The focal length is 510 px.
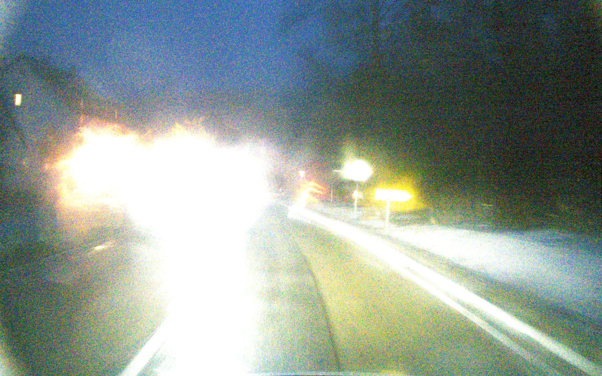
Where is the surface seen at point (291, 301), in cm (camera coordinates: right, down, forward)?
(-20, 153, 692)

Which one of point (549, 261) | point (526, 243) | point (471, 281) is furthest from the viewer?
point (526, 243)

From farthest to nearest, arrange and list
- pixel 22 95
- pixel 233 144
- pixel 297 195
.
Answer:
pixel 233 144, pixel 22 95, pixel 297 195

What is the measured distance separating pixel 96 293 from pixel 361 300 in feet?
12.6

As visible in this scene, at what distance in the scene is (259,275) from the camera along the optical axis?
29.2 feet

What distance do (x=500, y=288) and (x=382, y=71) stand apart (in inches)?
745

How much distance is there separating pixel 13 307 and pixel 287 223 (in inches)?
591

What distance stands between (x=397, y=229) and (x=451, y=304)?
16412 mm

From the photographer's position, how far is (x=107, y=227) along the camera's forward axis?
1650 cm

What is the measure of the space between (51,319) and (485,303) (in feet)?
17.7

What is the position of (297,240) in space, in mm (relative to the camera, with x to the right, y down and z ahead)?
(-236, 1495, 14300)

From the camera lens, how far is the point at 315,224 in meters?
20.0

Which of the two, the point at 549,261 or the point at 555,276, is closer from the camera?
the point at 555,276

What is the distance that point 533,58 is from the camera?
1540 centimetres

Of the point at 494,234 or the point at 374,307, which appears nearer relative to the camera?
the point at 374,307

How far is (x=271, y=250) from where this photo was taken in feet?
40.3

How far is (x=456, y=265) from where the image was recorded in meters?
9.86

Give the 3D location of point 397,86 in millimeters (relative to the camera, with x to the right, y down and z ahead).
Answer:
(4319, -4444, 23957)

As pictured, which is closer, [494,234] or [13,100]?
[494,234]

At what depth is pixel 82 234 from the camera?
1463 centimetres

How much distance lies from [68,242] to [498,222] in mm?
12176

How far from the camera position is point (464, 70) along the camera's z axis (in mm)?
17454

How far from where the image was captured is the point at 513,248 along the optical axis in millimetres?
10476
